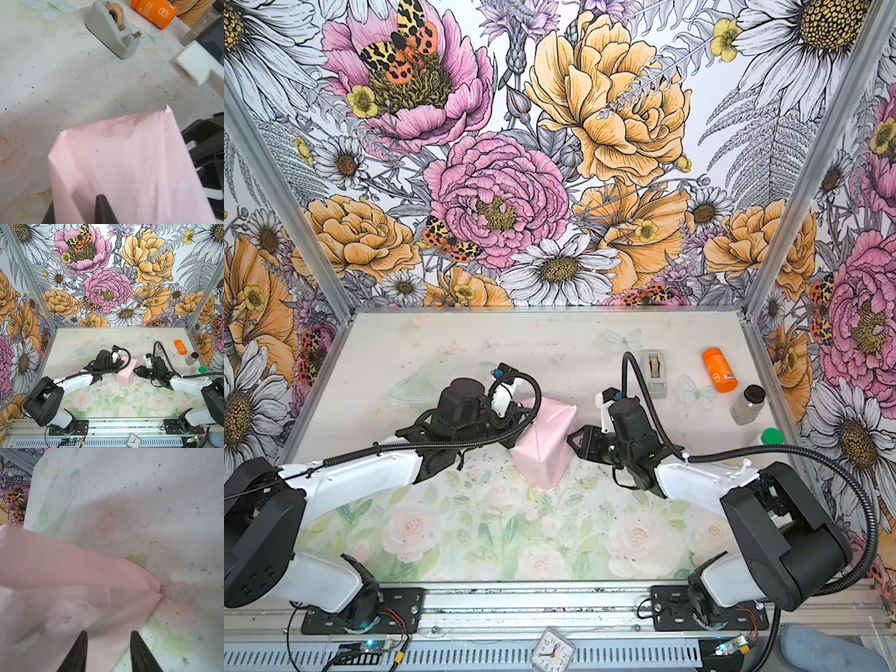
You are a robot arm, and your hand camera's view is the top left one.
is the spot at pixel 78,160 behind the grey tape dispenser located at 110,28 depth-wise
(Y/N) N
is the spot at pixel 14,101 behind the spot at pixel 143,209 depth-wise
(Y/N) Y
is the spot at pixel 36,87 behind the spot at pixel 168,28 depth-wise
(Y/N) N
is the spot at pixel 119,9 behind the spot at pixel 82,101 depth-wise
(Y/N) Y
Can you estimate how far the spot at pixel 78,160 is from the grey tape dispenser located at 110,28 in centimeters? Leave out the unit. 30.7
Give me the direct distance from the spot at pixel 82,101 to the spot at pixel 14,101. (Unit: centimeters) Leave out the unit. 10.3
